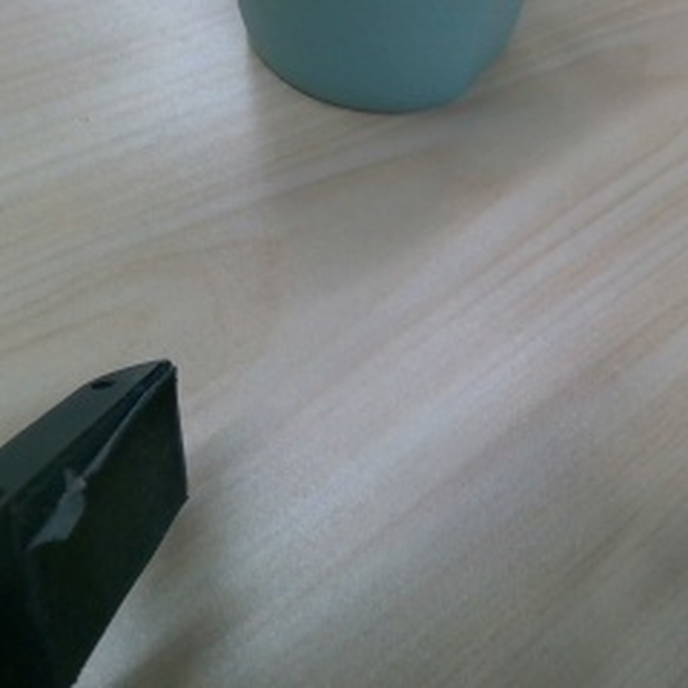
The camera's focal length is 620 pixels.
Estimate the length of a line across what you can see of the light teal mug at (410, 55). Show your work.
True size ≈ 6.0 cm
Opposite edges: (259, 55), (497, 55)
Apparent size = 497 − 259 = 238 px
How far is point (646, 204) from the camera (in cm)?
14.9
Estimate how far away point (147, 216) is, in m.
0.134
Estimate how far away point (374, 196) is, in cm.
14.2
